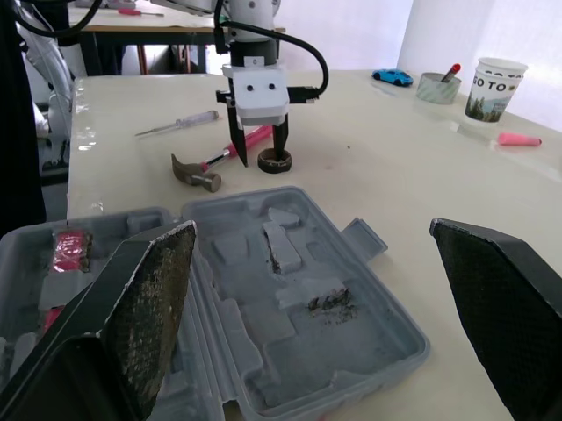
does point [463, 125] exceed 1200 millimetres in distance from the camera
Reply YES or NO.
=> NO.
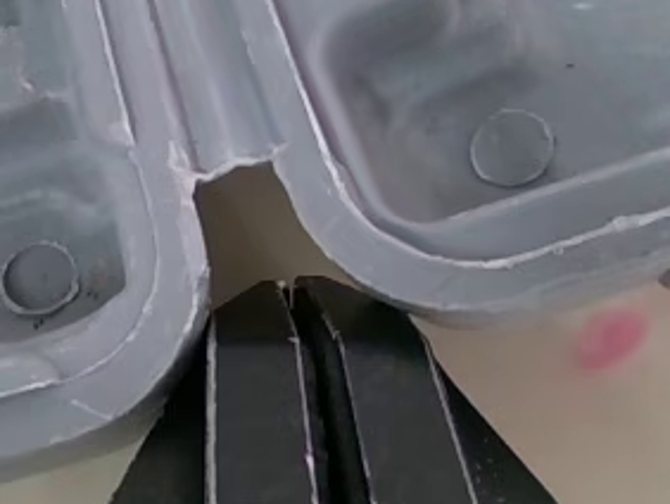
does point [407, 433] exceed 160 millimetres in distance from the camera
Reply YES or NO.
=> NO.
